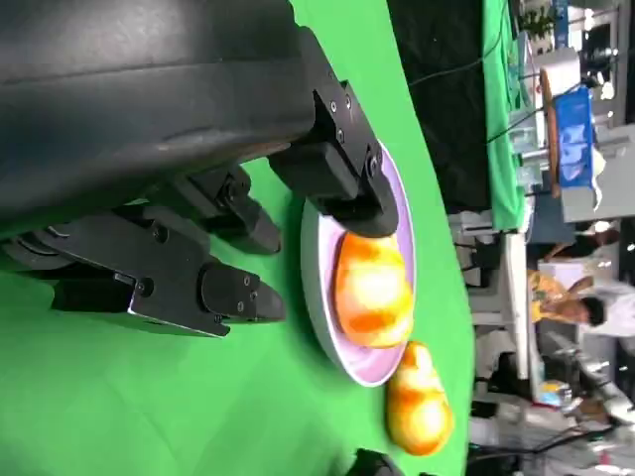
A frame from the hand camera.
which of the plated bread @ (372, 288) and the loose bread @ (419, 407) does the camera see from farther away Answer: The loose bread.
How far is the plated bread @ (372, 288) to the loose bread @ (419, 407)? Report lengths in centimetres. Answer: Approx. 14.7 centimetres.
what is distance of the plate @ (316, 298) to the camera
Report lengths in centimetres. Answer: Approx. 23.1 centimetres.
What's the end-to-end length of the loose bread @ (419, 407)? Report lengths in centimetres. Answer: Approx. 10.0 centimetres.
